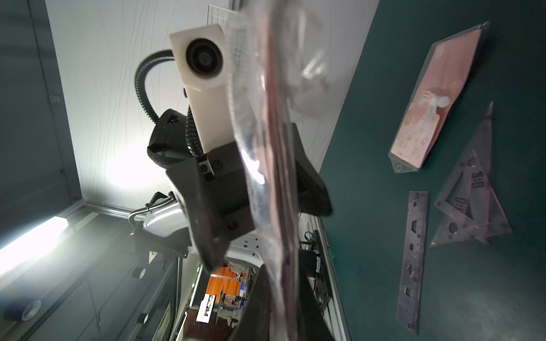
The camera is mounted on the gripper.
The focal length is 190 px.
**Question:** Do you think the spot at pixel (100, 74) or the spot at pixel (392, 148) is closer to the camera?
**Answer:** spot at pixel (392, 148)

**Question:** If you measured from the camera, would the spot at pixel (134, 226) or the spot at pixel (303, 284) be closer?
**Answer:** spot at pixel (303, 284)

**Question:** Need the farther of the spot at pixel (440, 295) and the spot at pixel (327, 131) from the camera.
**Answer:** spot at pixel (327, 131)

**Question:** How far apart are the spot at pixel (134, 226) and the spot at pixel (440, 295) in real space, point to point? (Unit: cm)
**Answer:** 51.3

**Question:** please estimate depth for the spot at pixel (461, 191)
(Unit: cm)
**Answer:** 20.3

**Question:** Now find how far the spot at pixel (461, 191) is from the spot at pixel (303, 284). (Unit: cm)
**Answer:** 22.5

